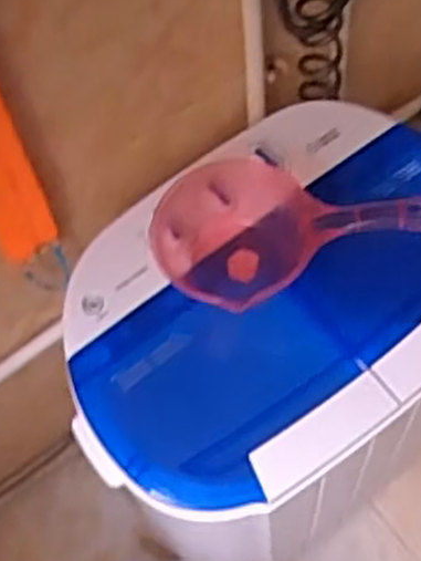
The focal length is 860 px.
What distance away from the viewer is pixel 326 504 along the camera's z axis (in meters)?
1.225

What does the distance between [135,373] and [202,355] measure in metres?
0.067

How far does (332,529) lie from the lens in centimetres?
123.8

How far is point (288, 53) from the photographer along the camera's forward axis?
3.042 ft

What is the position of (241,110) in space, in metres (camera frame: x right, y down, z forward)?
(0.036, -0.196, 0.994)

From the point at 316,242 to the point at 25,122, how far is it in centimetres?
28.8

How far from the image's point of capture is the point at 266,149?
89.9cm

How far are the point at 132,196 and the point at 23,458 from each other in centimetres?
51.9

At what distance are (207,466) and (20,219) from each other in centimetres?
31.0

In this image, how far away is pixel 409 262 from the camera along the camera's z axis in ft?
2.823

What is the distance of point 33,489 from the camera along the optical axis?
130.5 centimetres

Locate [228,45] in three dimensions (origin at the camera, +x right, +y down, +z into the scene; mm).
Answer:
(19, -247, 910)

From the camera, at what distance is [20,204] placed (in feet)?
2.817

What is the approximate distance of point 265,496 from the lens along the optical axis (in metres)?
0.789

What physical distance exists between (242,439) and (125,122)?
342 millimetres

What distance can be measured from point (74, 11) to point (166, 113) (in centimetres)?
20.0

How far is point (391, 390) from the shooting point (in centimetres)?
81.9

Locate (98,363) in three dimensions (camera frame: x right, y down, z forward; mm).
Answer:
(-109, 81, 845)
